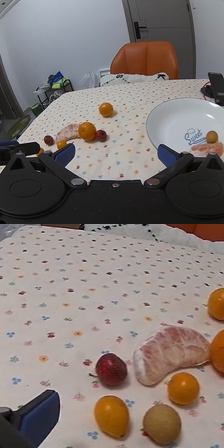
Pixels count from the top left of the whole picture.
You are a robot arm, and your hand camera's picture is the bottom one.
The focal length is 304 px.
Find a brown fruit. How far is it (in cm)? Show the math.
Pixel: (161, 423)
Edge pixels: (150, 439), (176, 411)
Span in pixels = √((176 - 150)² + (439 - 411)²) = 38 px
Actual span ≈ 2.6 cm
Distance from the camera = focal length · actual span / span in pixels = 304 · 2.6 / 38 = 20.8 cm
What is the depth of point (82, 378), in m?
0.235
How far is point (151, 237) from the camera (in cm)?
77.5
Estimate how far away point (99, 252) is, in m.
0.451
